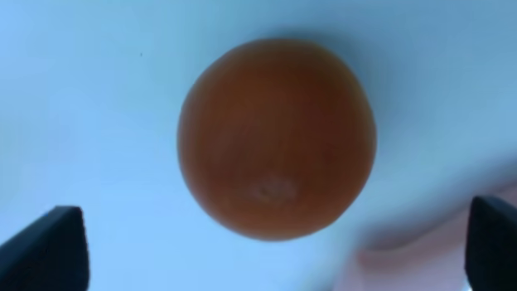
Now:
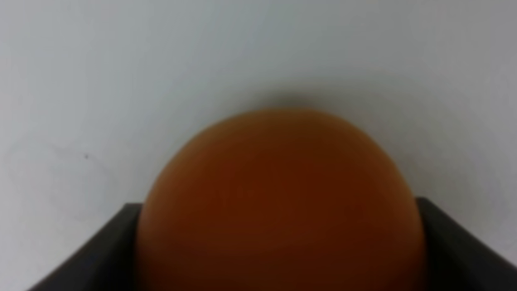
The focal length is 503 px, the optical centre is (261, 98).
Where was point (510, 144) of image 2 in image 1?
[433, 84]
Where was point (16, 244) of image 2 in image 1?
[78, 109]
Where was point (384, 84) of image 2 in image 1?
[349, 30]
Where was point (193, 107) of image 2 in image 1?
[211, 30]
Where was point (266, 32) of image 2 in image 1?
out of view
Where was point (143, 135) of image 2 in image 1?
[174, 45]
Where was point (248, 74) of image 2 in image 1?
[253, 10]
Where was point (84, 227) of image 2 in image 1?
[127, 104]
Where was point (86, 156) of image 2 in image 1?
[133, 55]
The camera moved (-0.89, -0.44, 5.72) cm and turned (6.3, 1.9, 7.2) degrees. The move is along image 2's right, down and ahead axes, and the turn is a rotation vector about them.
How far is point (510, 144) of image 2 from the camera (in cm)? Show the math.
In image 1: (433, 84)
Lens distortion: small
With the camera's turn undone = (433, 84) rotated by (-6.3, -1.9, -7.2) degrees = (415, 119)
Disparity in x = 415 - 510 = -95 px
Pixels from centre = 415 - 261 = 154 px
Depth = (focal length × move right - pixels from centre × move ahead) / disparity = (503 × (-0.89) - 154 × 5.72) / (-95) = (-447.67 - 880.88) / (-95) = -1328.55 / (-95) = 14.0 cm
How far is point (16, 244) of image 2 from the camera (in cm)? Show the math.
In image 1: (78, 109)
Lens distortion: small
With the camera's turn undone = (78, 109) rotated by (-6.3, -1.9, -7.2) degrees = (63, 190)
Disparity in y = 190 - 244 = -54 px
Pixels from centre = 190 - 98 = 92 px
Depth = (focal length × move down - pixels from centre × move ahead) / disparity = (503 × (-0.44) - 92 × 5.72) / (-54) = (-221.32 - 526.24) / (-54) = -747.56 / (-54) = 13.8 cm
